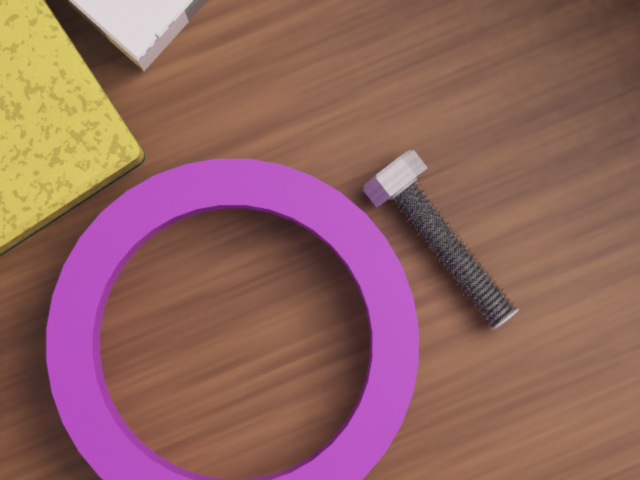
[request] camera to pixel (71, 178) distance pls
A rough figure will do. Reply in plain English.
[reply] In this image, the depth of pixel (71, 178) is roughly 65 cm.
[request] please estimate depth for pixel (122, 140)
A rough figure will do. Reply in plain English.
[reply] Pixel (122, 140) is at a depth of 65 cm.
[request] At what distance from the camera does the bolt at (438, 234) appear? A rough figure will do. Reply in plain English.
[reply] The bolt at (438, 234) lies at roughly 67 cm from the camera.
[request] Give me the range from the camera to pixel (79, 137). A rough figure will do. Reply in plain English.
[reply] By my estimate, pixel (79, 137) is 65 cm from the camera.
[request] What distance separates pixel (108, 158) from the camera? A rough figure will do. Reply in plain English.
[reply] Along the camera's viewing axis, pixel (108, 158) is 65 cm out.
